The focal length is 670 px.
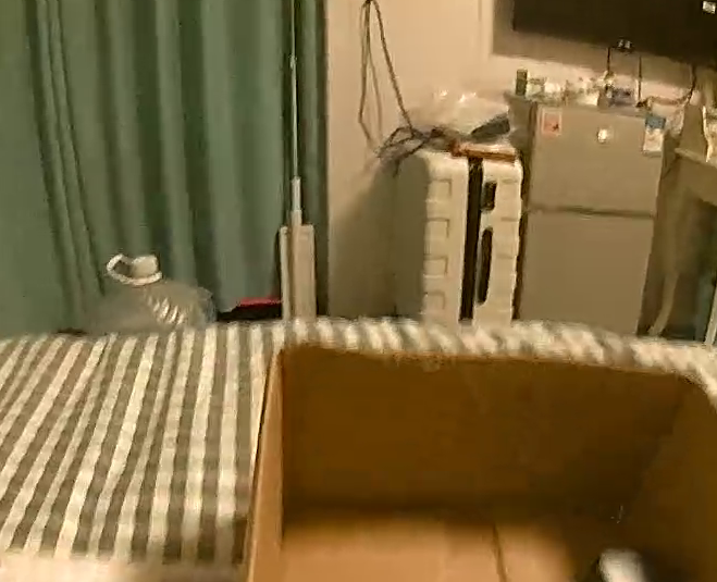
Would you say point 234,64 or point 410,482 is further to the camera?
point 234,64

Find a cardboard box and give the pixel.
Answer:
(270,548)

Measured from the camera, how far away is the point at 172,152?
2130 mm

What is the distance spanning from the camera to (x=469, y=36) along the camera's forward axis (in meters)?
2.007

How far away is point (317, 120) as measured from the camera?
2108 millimetres

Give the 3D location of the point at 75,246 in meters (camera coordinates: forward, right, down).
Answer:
(2.146, -0.951, -0.191)

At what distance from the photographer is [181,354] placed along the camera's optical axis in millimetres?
505

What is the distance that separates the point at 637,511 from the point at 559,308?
161.1 cm

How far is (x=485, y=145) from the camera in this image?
1.769 metres

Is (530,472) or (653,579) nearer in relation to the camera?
(653,579)

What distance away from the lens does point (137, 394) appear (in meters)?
0.461

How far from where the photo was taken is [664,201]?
6.745 ft

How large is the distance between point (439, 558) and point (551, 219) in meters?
1.601

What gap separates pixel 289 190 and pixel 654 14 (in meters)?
1.346

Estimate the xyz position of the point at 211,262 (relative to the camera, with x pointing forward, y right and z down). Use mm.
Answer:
(2260, -497, -108)

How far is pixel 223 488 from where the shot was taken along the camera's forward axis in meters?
0.369

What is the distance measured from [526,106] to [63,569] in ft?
5.669

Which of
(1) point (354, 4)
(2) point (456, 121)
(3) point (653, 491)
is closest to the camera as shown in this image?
(3) point (653, 491)
